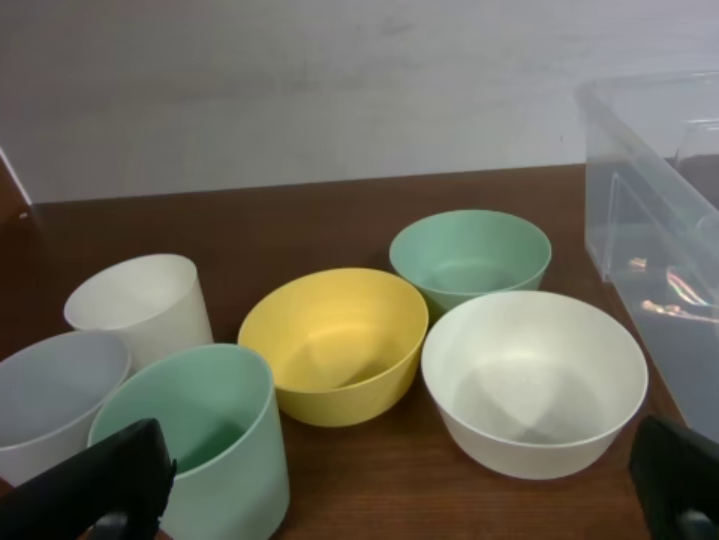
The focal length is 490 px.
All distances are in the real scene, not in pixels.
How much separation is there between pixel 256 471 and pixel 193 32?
1.657 feet

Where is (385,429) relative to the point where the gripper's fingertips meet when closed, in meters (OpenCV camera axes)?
(0.008, 0.062, 0.198)

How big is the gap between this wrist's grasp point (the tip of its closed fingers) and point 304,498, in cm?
19.4

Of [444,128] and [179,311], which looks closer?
[179,311]

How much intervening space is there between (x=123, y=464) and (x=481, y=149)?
560 mm

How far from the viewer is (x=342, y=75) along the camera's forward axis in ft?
1.82

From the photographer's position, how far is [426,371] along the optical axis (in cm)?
26.4

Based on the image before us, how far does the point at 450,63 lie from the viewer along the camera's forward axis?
53.3 centimetres

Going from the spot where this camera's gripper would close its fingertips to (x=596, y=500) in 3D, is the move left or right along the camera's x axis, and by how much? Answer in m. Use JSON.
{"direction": "right", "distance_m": 0.112}

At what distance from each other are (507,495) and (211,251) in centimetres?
37.7

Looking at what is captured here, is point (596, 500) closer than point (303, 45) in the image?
Yes

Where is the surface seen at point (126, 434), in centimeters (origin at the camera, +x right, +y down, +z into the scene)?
(-4.0, 2.8, 8.8)

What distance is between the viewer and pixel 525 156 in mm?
579

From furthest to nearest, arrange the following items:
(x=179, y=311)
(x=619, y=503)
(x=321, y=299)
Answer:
(x=321, y=299) → (x=179, y=311) → (x=619, y=503)

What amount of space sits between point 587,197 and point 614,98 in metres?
0.08

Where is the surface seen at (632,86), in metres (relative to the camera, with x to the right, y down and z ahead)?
(0.215, -0.145, 0.362)

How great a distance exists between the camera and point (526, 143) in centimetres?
56.9

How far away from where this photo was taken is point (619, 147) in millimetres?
292

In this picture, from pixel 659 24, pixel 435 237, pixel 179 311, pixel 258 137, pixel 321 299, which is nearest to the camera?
pixel 179 311

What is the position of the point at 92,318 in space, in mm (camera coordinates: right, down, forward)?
(-161, 29, 309)

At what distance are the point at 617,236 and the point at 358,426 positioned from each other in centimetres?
22.5

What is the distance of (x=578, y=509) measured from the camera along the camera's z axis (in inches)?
9.15

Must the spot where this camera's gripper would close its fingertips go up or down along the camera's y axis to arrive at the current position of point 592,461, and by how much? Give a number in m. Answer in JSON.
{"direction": "down", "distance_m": 0.061}

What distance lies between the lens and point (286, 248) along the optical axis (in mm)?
499

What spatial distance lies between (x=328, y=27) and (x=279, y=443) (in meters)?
0.46

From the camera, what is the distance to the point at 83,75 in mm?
595
